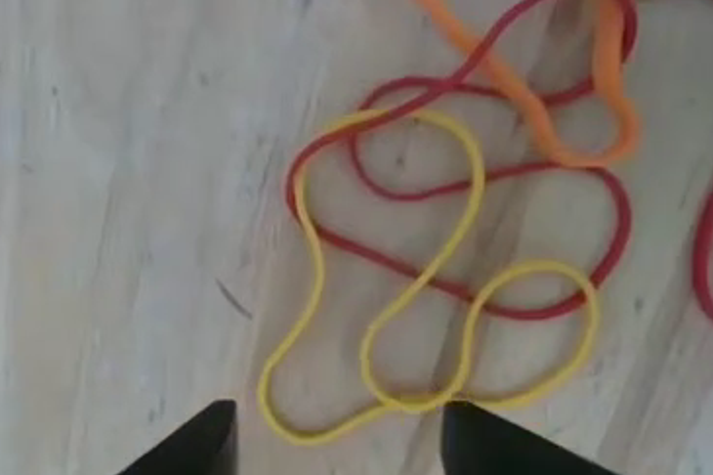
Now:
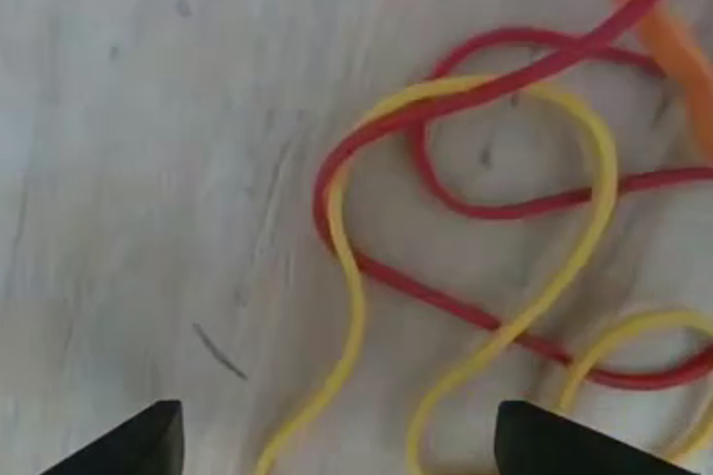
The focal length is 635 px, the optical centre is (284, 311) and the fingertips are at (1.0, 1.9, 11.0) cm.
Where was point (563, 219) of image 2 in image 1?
[456, 199]
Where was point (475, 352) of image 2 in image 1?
[403, 292]
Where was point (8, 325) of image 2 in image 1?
[99, 284]
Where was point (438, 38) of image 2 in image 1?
[361, 86]
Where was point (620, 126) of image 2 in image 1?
[485, 135]
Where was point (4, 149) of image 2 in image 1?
[97, 170]
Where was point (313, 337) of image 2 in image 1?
[293, 286]
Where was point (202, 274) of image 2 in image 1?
[220, 245]
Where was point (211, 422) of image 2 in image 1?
[229, 350]
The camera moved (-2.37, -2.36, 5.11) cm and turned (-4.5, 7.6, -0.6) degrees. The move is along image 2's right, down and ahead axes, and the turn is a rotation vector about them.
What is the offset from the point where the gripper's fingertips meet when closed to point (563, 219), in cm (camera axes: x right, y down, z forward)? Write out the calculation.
Match in image 1: (456, 199)
Lens distortion: small
With the camera's turn undone = (456, 199) rotated by (4.5, -7.6, 0.6) degrees = (372, 152)
Shift in x = 372 − 563 = -191 px
Pixels from centre = 372 − 284 = 88 px
Depth = (focal length × move right − pixels from centre × move ahead) ÷ shift = (635 × (-2.37) − 88 × 5.11) ÷ (-191) = (-1504.95 − 449.68) ÷ (-191) = -1954.63 ÷ (-191) = 10.2 cm
Right of the camera = (x − centre x) × depth ÷ focal length = (563 − 284) × 10.2 ÷ 635 = 4.5 cm
Down from the camera = (y − centre y) × depth ÷ focal length = (219 − 311) × 10.2 ÷ 635 = -1.5 cm
Offset = (right, down, depth) − fingertips = (4.5, -1.5, 10.2) − (1.0, 1.9, 11.0) = (3.5, -3.4, -0.8) cm
Between the fingers? no
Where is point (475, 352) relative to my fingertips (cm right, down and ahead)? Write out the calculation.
Match in image 1: (403, 292)
Lens distortion: small
With the camera's turn undone = (403, 292) rotated by (4.5, -7.6, 0.6) degrees = (318, 243)
Shift in x = 318 − 475 = -157 px
Pixels from centre = 318 − 284 = 34 px
Depth = (focal length × move right − pixels from centre × move ahead) ÷ shift = (635 × (-2.37) − 34 × 5.11) ÷ (-157) = (-1504.95 − 173.74) ÷ (-157) = -1678.69 ÷ (-157) = 10.7 cm
Right of the camera = (x − centre x) × depth ÷ focal length = (475 − 284) × 10.7 ÷ 635 = 3.2 cm
Down from the camera = (y − centre y) × depth ÷ focal length = (352 − 311) × 10.7 ÷ 635 = 0.7 cm
Offset = (right, down, depth) − fingertips = (3.2, 0.7, 10.7) − (1.0, 1.9, 11.0) = (2.2, -1.2, -0.3) cm
Between the fingers? maybe
